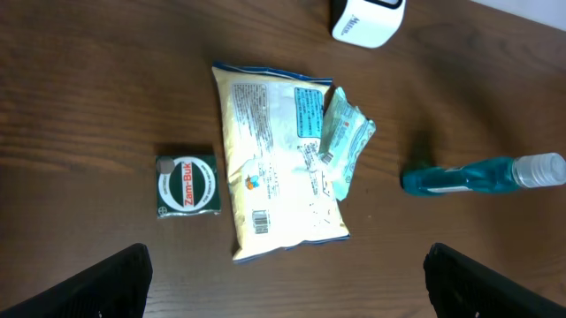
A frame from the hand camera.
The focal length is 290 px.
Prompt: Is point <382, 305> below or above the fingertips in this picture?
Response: Below.

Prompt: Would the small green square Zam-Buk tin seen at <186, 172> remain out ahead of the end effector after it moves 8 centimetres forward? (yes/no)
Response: Yes.

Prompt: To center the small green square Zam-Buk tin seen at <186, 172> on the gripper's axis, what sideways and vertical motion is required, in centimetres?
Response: 10.1 left, 6.9 down

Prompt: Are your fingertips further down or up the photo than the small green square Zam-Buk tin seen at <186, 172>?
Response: Down.

